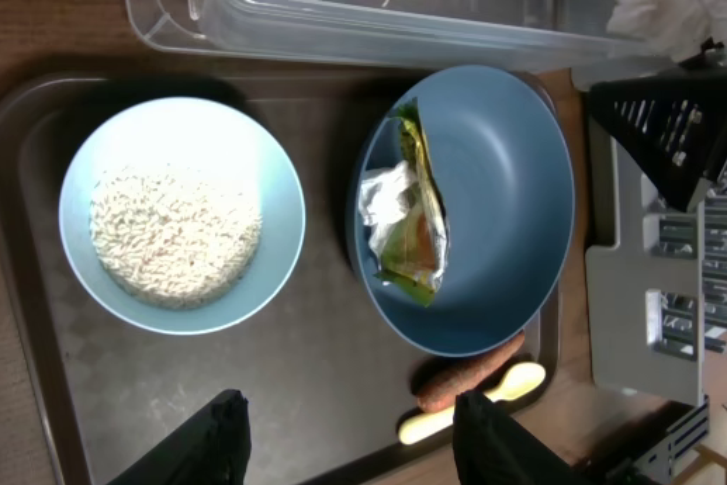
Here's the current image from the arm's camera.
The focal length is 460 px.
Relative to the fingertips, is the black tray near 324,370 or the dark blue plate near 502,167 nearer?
The black tray
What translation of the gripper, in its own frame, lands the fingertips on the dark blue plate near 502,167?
126 mm right, 29 mm down, 295 mm forward
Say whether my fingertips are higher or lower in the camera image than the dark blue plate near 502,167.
Lower
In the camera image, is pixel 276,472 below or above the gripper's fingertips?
Below
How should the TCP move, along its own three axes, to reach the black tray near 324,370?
17 mm left, 150 mm down, 190 mm forward
